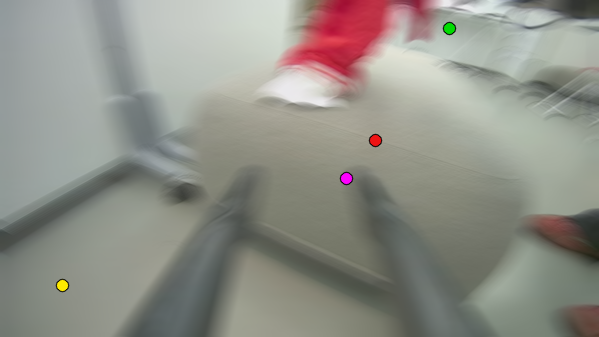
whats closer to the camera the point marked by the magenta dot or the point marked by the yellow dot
point marked by the magenta dot
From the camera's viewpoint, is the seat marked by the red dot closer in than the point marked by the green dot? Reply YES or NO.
YES
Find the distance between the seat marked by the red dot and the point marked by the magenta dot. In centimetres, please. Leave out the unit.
6.3
